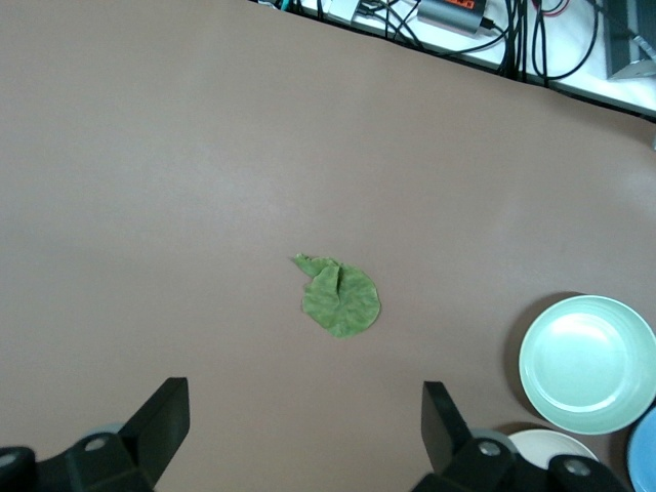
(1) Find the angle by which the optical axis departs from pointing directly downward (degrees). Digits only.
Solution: 3
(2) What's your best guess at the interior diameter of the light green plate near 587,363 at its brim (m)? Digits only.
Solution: 0.185
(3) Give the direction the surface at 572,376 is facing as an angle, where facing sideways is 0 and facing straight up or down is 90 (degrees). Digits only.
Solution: 89
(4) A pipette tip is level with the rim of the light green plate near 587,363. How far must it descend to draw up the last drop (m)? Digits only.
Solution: 0.016
